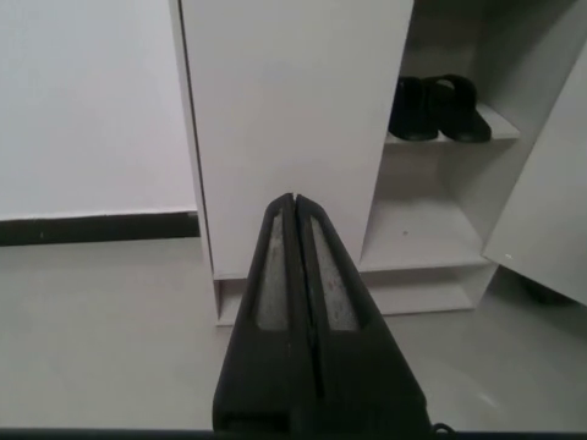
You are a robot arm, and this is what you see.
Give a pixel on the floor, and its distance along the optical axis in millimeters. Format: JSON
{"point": [56, 330], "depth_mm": 733}
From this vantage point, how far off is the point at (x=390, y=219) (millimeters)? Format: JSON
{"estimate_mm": 809}
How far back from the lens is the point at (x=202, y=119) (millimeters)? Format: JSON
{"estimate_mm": 477}
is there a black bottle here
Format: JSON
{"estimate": false}
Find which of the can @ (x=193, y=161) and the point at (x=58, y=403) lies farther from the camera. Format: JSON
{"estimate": null}
